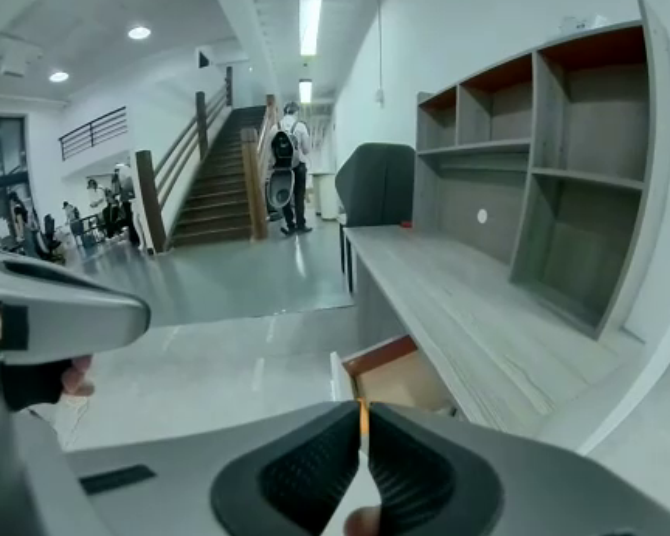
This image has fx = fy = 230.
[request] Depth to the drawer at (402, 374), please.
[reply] 0.436 m
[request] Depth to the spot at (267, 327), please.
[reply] 1.251 m
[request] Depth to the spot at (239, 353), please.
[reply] 1.288 m
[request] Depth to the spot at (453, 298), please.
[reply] 0.429 m
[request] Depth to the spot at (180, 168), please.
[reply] 3.337 m
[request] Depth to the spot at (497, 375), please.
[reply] 0.235 m
